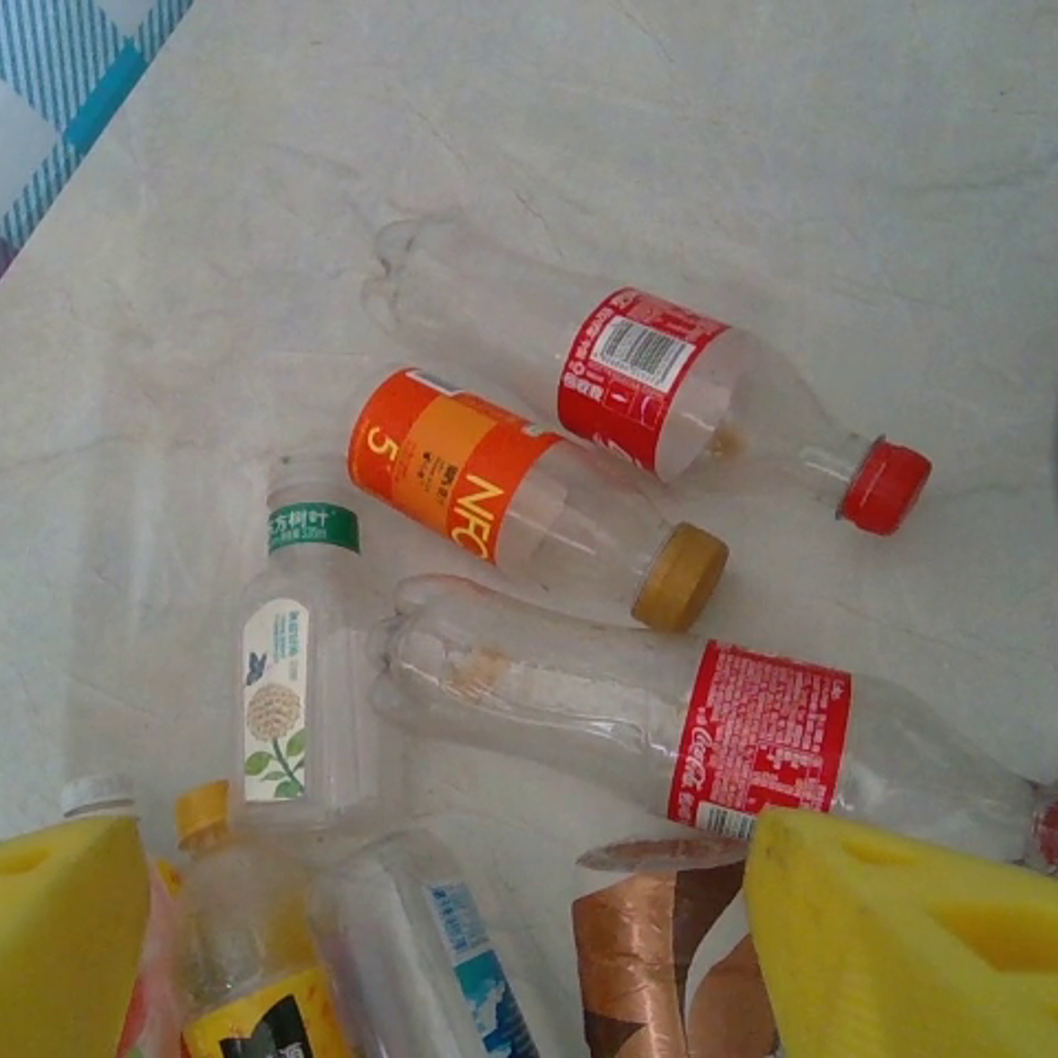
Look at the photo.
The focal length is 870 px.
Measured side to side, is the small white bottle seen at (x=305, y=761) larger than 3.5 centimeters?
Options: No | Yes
Yes
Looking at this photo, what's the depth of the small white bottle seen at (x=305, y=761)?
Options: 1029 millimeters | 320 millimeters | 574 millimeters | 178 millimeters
320 millimeters
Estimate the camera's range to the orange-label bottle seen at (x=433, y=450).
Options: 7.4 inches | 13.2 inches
13.2 inches
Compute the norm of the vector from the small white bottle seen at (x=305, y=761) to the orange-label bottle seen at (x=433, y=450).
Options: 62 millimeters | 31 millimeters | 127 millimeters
127 millimeters
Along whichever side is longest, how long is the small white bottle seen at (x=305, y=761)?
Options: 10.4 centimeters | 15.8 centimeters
15.8 centimeters
